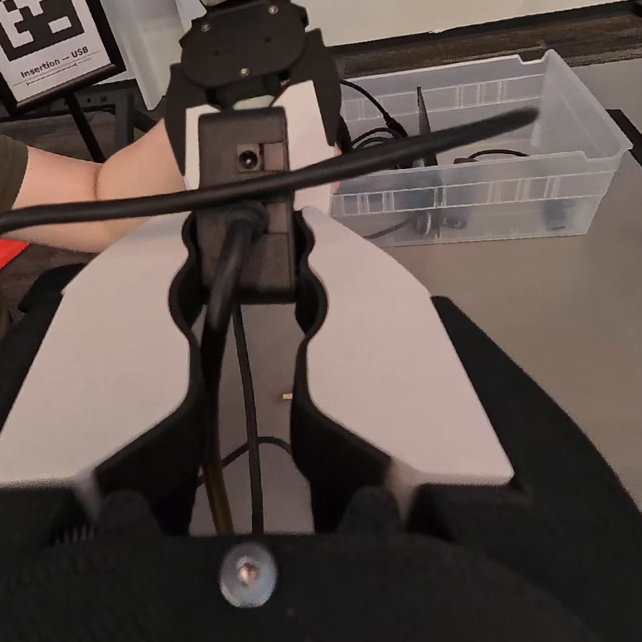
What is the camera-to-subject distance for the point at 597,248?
0.48 meters

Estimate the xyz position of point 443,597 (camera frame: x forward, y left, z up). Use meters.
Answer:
(0.057, -0.011, -0.026)

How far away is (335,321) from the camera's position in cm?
9.1

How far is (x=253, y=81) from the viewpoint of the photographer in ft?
0.81

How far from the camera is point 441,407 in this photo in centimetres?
7.9

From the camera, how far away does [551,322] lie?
0.43 m

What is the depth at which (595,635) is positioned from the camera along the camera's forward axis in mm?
60

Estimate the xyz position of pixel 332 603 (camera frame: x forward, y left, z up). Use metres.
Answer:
(0.055, 0.000, -0.027)

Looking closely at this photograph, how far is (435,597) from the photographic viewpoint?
0.06m

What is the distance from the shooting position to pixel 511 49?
7.897 ft

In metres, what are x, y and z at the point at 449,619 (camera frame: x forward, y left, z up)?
(0.055, -0.011, -0.027)

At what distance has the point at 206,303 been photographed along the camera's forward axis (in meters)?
0.10
